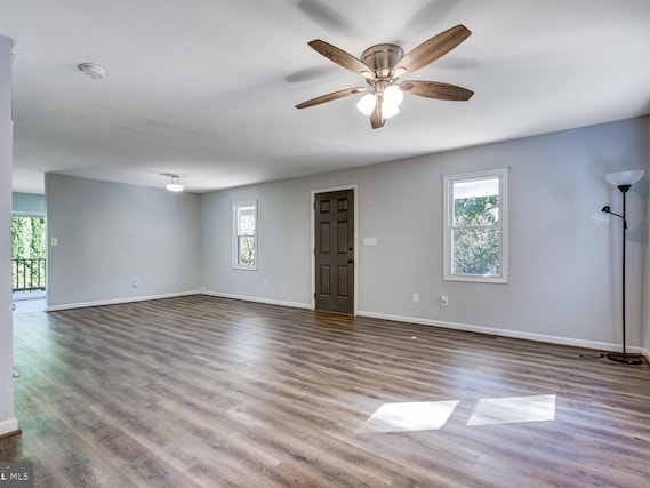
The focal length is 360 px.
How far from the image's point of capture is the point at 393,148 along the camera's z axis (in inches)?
190

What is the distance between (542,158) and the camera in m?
4.27

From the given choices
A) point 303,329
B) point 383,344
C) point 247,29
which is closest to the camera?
point 247,29

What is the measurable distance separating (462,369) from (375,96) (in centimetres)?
251

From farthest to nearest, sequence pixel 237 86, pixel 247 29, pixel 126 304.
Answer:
pixel 126 304 → pixel 237 86 → pixel 247 29

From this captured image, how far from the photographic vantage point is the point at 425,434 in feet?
7.19

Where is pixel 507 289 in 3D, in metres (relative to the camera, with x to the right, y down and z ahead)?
(2.27, 0.57, 4.51)

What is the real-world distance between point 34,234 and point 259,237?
20.9ft

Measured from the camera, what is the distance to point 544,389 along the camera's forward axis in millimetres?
2897

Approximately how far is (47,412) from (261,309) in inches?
164

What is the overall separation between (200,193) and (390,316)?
551cm

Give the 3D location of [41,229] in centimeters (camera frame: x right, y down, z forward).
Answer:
(-737, -39, 924)

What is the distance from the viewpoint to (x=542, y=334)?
4.28 m

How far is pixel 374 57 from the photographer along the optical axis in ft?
7.87

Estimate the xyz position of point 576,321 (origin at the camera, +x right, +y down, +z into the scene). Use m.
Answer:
(2.81, 0.87, 4.07)

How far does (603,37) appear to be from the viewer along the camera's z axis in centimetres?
231

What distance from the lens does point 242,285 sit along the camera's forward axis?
7666 millimetres

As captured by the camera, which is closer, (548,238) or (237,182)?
(548,238)

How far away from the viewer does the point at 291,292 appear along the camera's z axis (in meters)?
6.82

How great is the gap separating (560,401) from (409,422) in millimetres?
1225

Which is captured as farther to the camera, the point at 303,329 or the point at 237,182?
the point at 237,182

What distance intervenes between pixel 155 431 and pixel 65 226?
5740 millimetres

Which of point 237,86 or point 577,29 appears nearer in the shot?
point 577,29
